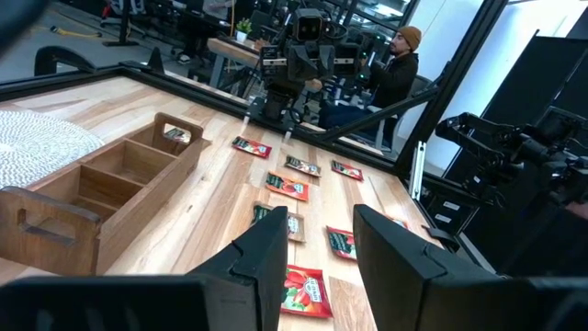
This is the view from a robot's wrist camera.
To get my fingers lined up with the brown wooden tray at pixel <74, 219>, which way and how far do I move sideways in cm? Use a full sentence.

To be in line with the brown wooden tray at pixel <74, 219>, the fingertips should slide 17.0 cm to the left.

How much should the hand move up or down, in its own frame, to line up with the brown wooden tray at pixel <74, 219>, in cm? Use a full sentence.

For the arm to point straight at the brown wooden tray at pixel <74, 219>, its up/down shift in the gripper's frame is 5.2 cm down.

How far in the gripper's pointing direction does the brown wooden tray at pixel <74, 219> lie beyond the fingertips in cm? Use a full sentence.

For the fingertips to be even with the brown wooden tray at pixel <74, 219>, the arm must advance 9.0 cm.

